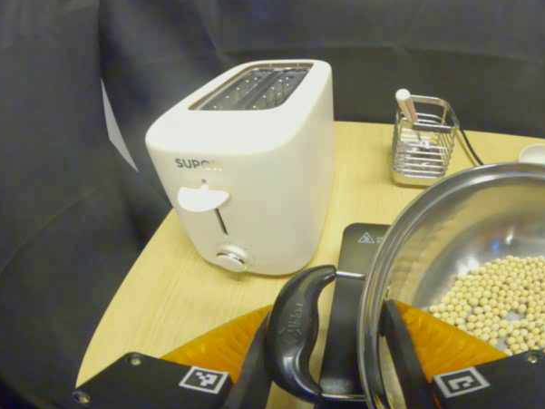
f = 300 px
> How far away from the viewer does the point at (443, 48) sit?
38.1 centimetres
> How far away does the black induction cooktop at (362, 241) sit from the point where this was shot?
25.5 centimetres
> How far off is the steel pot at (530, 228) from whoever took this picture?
18.1 centimetres
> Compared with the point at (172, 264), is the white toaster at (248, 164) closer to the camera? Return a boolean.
True
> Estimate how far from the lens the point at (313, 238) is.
29.7 centimetres
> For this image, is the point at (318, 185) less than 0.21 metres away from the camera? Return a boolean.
False
